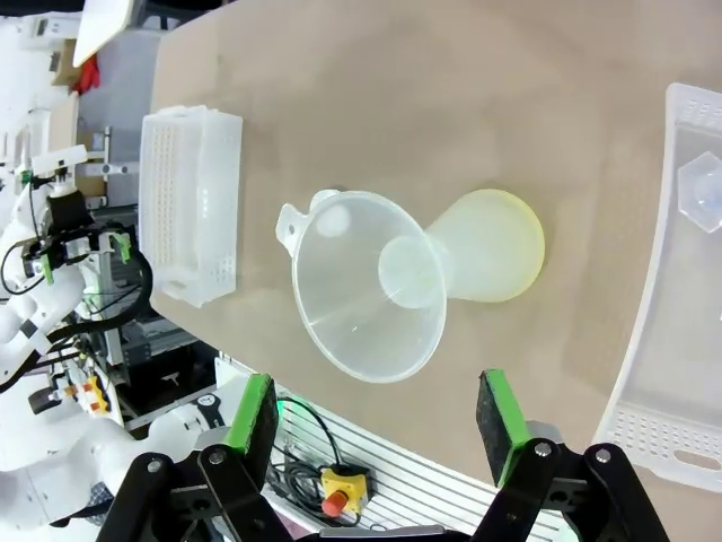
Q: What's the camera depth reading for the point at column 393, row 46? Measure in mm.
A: 398mm
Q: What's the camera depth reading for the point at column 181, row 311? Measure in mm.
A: 747mm
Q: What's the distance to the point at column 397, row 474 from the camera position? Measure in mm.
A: 675mm
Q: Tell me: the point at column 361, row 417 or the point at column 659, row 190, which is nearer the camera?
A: The point at column 659, row 190
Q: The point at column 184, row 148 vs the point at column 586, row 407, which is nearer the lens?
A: The point at column 586, row 407
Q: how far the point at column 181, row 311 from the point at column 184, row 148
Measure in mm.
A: 313mm
